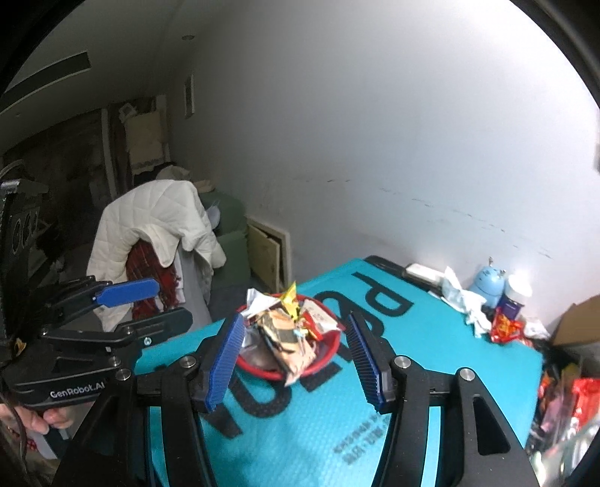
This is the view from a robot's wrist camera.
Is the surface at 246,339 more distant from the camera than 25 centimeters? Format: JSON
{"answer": true}
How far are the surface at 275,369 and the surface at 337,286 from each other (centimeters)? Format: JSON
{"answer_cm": 28}
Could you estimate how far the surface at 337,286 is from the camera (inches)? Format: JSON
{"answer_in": 21}
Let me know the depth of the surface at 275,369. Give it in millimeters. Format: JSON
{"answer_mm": 286}
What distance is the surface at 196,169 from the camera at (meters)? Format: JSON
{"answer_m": 1.82}
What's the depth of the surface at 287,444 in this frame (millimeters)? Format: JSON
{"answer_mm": 227}
